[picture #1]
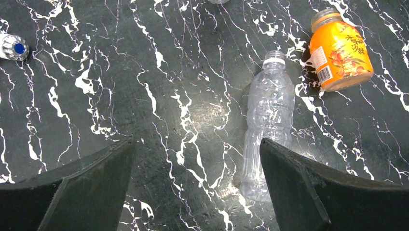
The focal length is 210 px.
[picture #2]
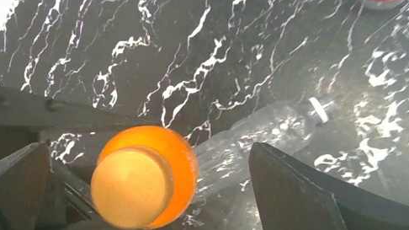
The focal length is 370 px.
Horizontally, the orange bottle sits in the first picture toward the right.
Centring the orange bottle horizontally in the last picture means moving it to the right.
